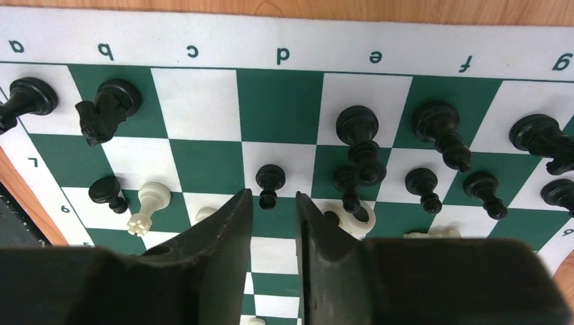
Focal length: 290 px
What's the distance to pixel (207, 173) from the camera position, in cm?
15.8
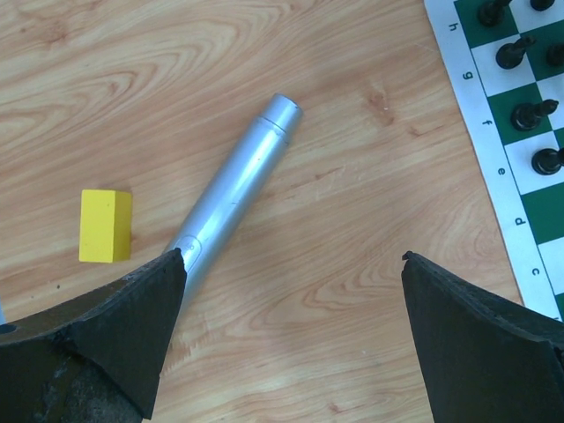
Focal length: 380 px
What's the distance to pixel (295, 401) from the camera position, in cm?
27.3
